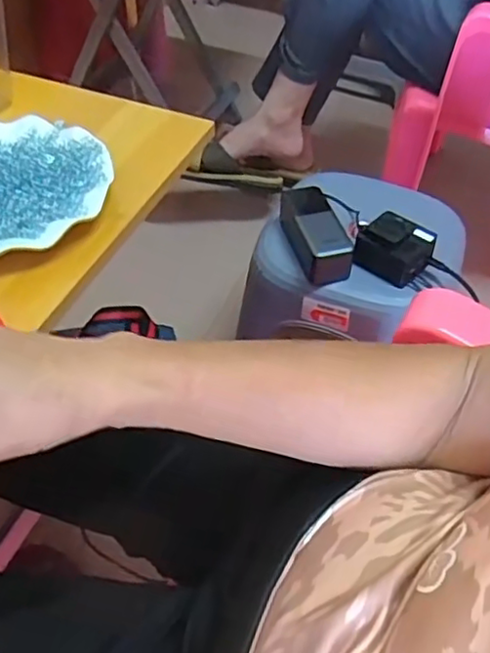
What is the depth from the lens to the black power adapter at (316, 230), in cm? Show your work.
Opposite edges: (295, 188), (340, 281)
Actual size across the view: about 12.9 cm
Size in pixels = sqrt((340 - 295)^2 + (281 - 188)^2) = 103 px
Focal length: about 650 px
Depth = focal length * actual size / size in pixels = 650 * 12.9 / 103 = 81.4 cm
